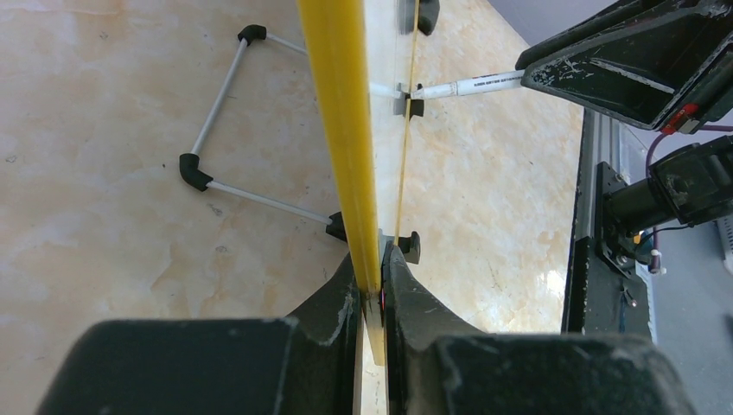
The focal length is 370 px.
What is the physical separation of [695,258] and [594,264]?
0.351 metres

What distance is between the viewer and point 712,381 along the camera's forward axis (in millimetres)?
482

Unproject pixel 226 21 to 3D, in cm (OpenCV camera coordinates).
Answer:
(-11.8, -15.0, 29.7)

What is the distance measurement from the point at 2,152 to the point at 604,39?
314 millimetres

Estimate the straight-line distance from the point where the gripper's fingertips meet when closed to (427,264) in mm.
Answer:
165

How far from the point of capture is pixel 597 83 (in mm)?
212

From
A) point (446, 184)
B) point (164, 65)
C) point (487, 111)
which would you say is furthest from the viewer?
point (487, 111)

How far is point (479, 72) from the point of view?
49.8 centimetres

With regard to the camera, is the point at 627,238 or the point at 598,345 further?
the point at 627,238

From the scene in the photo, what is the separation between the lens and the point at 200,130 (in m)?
0.247

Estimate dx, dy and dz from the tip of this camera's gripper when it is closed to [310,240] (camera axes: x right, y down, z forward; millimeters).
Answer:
(-43, 3, 108)

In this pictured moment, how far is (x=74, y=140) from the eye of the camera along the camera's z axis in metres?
0.204

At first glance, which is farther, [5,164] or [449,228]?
[449,228]

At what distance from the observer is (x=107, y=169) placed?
20.7 centimetres

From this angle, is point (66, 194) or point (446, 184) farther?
point (446, 184)

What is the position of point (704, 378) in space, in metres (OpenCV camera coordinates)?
(0.425, 0.219, 0.474)

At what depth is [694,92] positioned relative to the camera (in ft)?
0.638

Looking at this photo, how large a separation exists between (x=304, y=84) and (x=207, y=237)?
15.9 cm

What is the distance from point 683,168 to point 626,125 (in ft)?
1.126

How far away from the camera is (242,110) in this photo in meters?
0.271

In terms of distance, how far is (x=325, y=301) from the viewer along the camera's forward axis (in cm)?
9.4

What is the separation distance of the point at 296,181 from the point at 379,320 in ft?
0.546

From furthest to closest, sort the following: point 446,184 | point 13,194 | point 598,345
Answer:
point 446,184
point 13,194
point 598,345

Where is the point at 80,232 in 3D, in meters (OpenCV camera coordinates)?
(-0.149, 0.013, 0.188)

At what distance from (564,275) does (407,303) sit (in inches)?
14.89

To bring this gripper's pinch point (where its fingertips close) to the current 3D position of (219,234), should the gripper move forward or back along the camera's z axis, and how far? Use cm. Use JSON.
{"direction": "forward", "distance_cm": 7.6}

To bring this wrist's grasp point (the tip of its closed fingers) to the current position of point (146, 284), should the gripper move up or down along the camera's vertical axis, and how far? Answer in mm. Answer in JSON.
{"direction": "down", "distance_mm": 21}
